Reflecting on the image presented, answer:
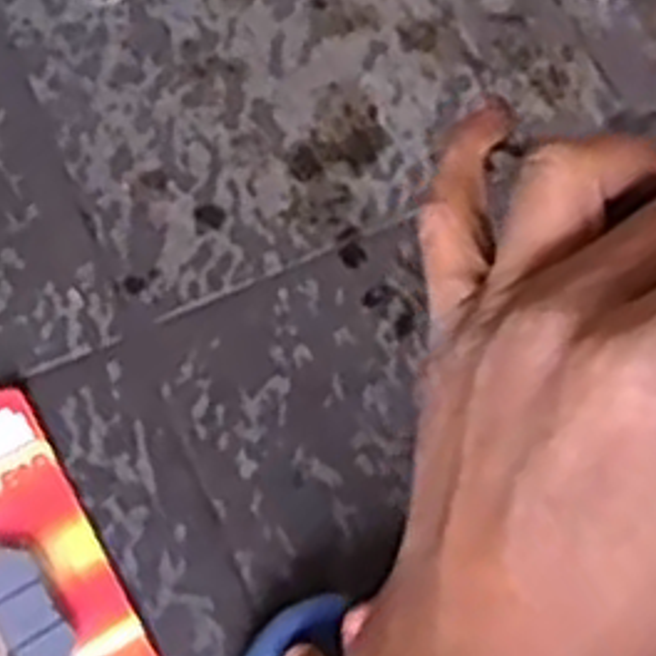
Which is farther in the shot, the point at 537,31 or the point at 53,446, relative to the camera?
the point at 537,31

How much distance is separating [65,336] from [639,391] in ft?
1.58

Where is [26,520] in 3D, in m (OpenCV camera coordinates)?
(-0.149, 0.094, 0.727)

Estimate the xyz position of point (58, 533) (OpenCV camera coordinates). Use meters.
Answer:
(-0.133, 0.100, 0.729)

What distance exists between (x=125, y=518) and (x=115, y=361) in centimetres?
8.0

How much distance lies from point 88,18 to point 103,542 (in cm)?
29.0

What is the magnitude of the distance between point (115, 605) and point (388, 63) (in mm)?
327

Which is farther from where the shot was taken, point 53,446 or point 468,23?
point 468,23

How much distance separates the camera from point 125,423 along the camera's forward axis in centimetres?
75.0

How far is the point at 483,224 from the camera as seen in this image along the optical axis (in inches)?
15.07

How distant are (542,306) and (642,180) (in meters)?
0.05

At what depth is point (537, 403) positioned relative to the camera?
13.06 inches

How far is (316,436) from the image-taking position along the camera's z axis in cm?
76.1

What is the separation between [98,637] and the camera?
0.72 m

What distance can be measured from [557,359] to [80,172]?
497mm

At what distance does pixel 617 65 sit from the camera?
83.5 centimetres

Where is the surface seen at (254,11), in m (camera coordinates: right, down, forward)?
(-0.041, -0.179, 0.818)

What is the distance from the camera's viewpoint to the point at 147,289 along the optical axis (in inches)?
30.33

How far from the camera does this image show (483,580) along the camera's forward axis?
0.34 metres

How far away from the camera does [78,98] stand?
2.606 ft
